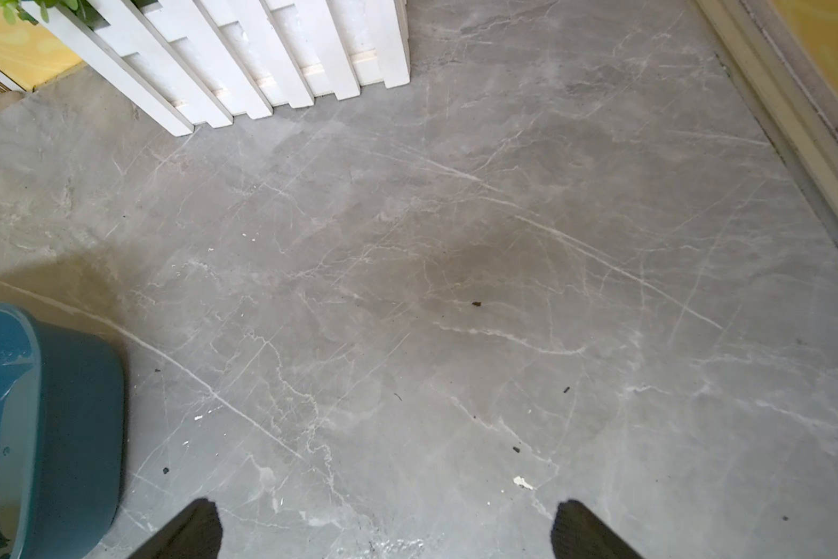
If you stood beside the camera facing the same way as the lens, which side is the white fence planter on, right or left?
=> left
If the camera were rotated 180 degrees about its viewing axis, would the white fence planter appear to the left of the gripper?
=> no
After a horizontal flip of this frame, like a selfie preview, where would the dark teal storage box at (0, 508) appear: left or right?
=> right
